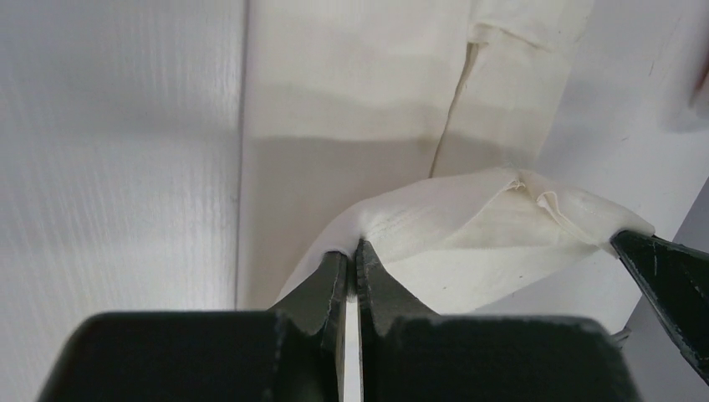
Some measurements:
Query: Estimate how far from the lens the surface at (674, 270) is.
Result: 22.6 cm
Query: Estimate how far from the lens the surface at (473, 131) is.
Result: 26.9 cm
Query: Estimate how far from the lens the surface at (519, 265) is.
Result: 24.4 cm
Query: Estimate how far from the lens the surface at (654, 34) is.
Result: 32.3 cm
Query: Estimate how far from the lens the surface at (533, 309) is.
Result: 44.9 cm
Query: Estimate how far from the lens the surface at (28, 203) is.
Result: 16.2 cm
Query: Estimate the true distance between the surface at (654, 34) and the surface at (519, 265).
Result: 26.0 cm
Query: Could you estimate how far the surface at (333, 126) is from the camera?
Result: 21.6 cm
